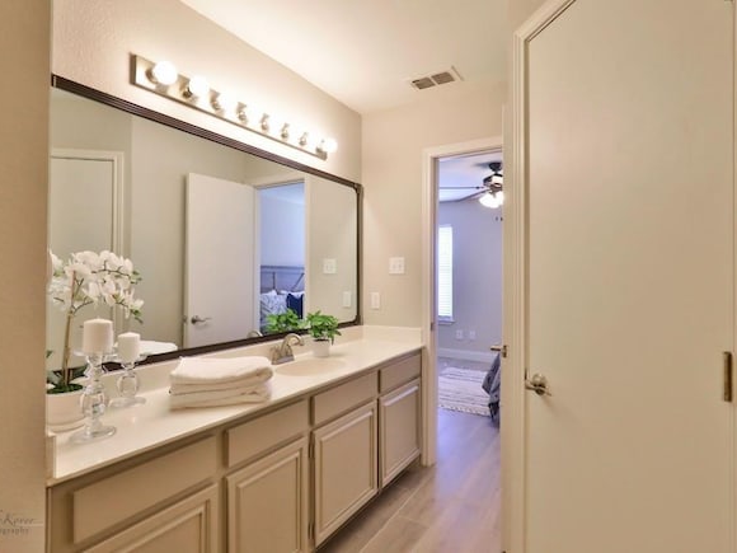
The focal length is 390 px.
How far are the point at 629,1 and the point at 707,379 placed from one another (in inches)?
36.2

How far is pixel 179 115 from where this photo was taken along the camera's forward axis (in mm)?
1722

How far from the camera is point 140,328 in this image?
155 cm

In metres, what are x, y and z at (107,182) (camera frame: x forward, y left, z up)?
(1.48, 1.00, 0.36)

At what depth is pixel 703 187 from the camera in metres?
0.82

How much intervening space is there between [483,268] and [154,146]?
5190 mm

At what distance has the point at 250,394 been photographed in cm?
142

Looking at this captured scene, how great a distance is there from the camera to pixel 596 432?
1.08m

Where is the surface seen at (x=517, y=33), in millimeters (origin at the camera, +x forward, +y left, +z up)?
(1422, -533, 869)

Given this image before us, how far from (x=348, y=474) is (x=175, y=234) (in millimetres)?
1406

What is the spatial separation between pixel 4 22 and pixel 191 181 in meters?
1.37

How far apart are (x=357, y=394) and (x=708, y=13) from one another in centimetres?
181

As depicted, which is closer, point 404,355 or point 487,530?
point 487,530

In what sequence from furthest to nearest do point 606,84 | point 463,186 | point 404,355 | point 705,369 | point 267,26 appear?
point 463,186 → point 404,355 → point 267,26 → point 606,84 → point 705,369

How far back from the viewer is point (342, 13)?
6.00 ft

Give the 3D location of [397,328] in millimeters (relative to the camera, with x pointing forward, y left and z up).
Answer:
(2817, -202, -373)

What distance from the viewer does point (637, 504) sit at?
3.18ft

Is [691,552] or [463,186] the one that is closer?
[691,552]

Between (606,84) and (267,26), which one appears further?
(267,26)

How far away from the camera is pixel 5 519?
48 cm

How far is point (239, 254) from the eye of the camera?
2.05 metres

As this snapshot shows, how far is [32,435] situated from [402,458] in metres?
2.25

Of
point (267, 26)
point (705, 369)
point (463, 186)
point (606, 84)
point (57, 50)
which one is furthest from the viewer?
point (463, 186)
